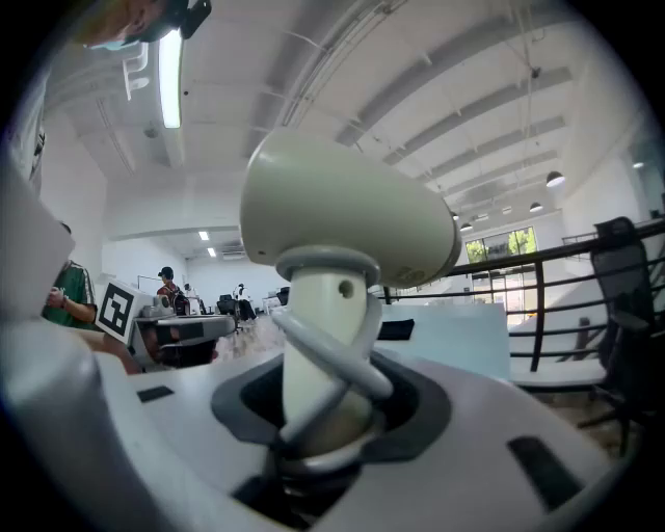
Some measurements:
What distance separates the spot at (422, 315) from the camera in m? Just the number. 0.96
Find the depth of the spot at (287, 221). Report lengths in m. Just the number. 0.07
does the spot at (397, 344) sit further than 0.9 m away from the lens nope
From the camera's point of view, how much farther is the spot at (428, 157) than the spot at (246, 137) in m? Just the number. 1.32
